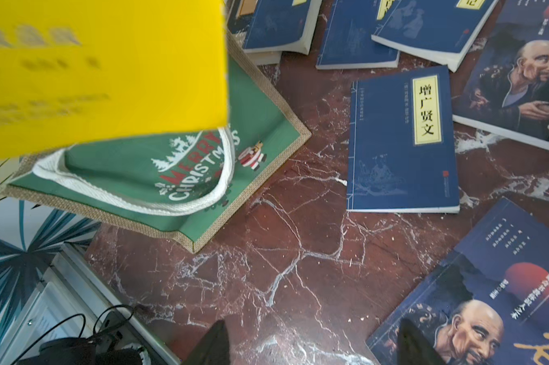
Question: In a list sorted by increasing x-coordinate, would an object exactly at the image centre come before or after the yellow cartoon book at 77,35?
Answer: after

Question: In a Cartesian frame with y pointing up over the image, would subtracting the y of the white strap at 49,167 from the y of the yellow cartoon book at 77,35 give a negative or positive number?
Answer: positive

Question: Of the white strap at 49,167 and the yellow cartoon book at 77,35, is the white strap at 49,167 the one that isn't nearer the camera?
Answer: yes

